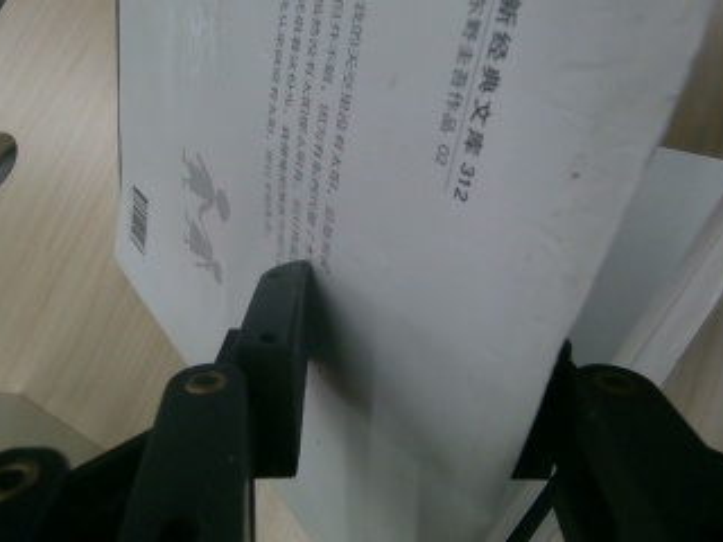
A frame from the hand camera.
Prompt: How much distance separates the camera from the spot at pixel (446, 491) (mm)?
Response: roughly 88 mm

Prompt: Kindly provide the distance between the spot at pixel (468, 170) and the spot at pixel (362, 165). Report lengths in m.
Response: roughly 0.022 m

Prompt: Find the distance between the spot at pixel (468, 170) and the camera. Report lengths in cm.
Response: roughly 7.4 cm

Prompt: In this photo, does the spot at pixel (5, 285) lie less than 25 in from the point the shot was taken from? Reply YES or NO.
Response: YES

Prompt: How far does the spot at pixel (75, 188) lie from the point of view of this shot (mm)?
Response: roughly 301 mm

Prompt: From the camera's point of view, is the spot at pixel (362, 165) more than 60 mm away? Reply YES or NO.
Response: YES

